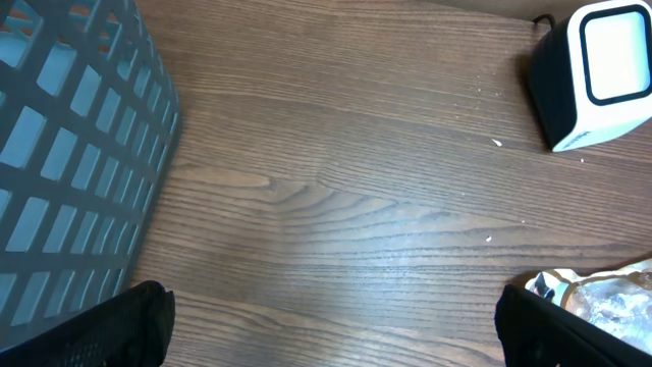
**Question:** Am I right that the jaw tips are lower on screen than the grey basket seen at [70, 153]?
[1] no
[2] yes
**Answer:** 2

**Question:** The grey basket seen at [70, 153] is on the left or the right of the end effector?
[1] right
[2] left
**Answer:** 2

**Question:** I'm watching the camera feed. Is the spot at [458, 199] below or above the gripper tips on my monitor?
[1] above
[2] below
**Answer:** 1

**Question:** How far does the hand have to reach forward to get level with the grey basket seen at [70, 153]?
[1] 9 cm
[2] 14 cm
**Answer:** 1

